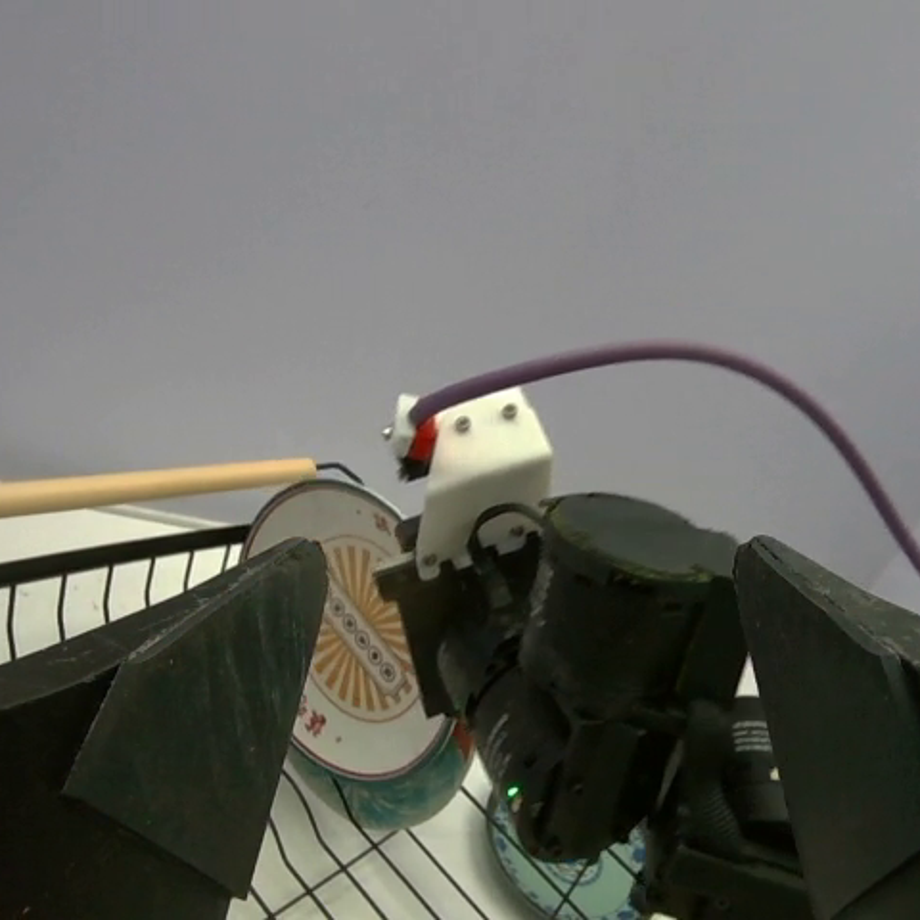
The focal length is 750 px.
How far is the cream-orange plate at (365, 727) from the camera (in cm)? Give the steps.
True size ≈ 19.1 cm
Edges: (309, 481), (380, 779)
Apparent size = √((380 − 309)² + (779 − 481)²) = 306 px
Depth = focal length × true size ÷ apparent size = 750 × 19.1 ÷ 306 = 46.8 cm
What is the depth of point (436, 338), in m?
0.75
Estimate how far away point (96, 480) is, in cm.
42.1
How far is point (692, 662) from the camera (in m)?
0.24
